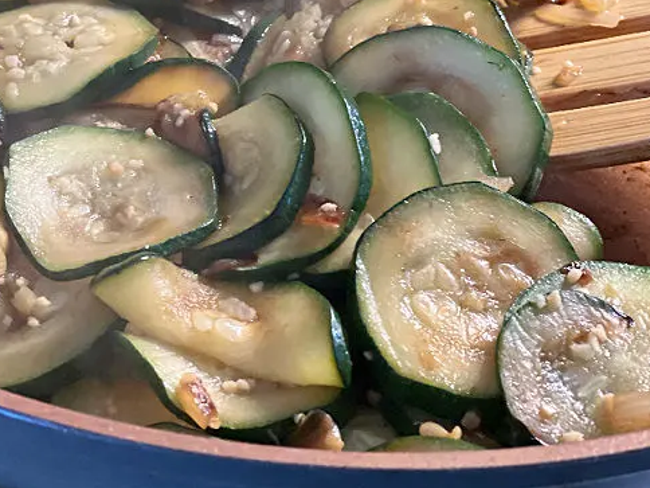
In this picture, how far from the camera is the sliced zucchini at <231, 320>?
A: 34 centimetres
B: 56 centimetres
A: 34 centimetres
Now find how far the sliced zucchini at <231, 320> is from the surface at <241, 19>.
A: 17 centimetres
B: 8 centimetres
C: 12 centimetres
C: 12 centimetres
Estimate how far from the lens the surface at <466, 398> is.
A: 33 centimetres
B: 16 centimetres
A: 33 centimetres
Range to the surface at <263, 112>?
A: 9 centimetres
B: 18 centimetres
C: 78 centimetres
D: 38 centimetres
D: 38 centimetres
Could you work out the distance between the surface at <263, 112> and the surface at <466, 398>?
A: 4 centimetres
B: 8 centimetres
B: 8 centimetres
